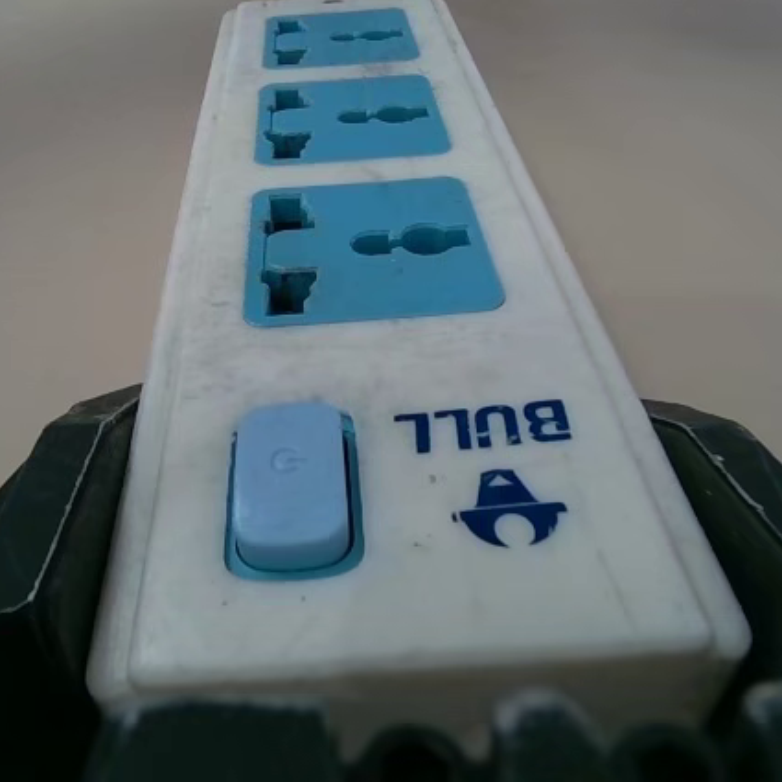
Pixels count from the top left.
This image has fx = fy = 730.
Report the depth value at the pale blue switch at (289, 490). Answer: About 67 millimeters.
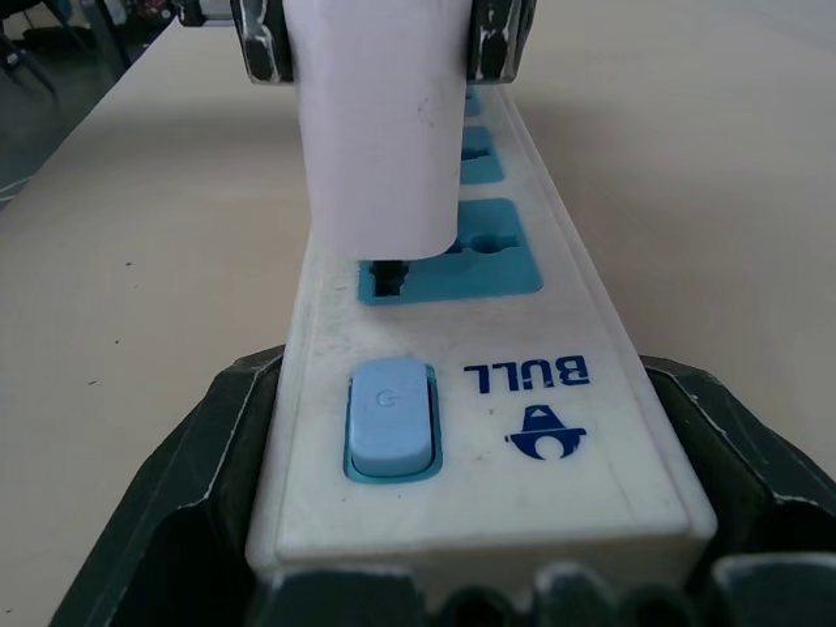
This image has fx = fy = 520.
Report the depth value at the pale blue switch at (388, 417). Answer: About 69 millimeters.
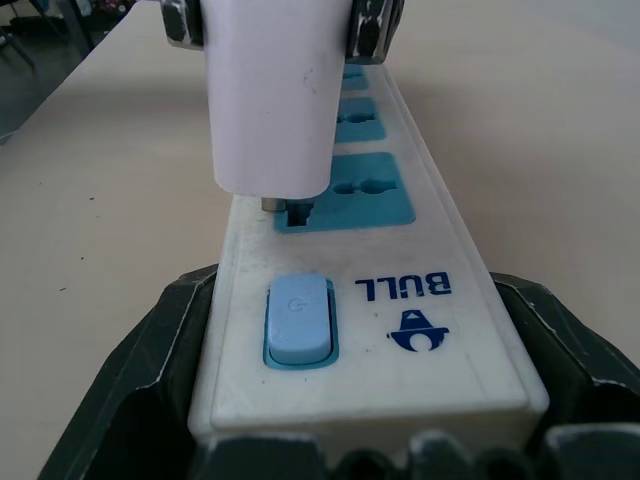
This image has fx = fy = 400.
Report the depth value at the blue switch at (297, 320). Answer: About 69 millimeters.
